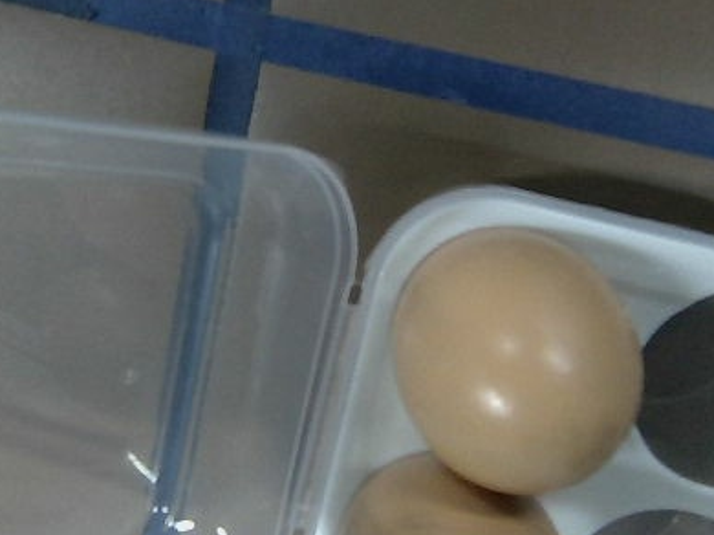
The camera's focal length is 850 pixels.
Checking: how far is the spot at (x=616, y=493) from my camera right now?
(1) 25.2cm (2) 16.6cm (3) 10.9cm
(2) 16.6cm
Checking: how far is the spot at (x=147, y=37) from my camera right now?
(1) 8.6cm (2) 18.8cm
(2) 18.8cm
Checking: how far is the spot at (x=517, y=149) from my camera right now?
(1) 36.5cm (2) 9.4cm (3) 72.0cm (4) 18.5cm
(4) 18.5cm
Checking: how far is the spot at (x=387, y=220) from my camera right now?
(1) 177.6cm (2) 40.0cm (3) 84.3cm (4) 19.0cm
(4) 19.0cm
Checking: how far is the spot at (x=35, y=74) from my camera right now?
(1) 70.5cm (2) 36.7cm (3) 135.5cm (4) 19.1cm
(4) 19.1cm
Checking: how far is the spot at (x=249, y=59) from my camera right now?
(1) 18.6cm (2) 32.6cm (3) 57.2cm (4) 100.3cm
(1) 18.6cm
